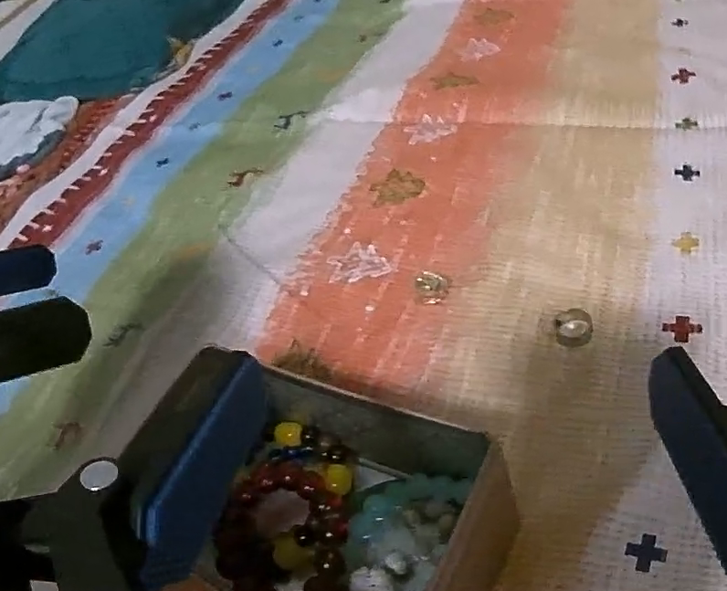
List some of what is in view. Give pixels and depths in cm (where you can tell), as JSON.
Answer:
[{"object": "small metal tin", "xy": [468, 569], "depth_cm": 16.4}, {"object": "pale teal bracelet", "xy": [391, 517]}, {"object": "red bead bracelet", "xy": [277, 517]}]

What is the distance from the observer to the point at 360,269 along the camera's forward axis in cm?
33.8

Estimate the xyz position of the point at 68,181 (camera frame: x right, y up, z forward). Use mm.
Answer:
(-341, 115, 568)

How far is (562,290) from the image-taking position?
28.0 centimetres

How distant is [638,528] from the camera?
18.8cm

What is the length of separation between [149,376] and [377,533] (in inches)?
7.02

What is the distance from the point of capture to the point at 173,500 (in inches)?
3.16

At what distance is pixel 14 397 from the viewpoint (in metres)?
0.360

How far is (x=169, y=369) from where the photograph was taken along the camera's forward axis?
32.9 cm

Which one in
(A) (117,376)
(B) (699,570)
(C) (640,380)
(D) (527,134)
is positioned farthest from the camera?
(D) (527,134)

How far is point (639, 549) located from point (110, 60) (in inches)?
31.62

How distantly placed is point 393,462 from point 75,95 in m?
0.737

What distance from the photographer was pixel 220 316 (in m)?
0.348

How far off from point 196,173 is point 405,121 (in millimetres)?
193

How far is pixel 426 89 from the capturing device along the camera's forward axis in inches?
17.66

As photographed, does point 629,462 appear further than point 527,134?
No

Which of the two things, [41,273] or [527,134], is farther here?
[527,134]

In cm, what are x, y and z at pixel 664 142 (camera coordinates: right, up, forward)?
(19.4, 9.7, 31.8)
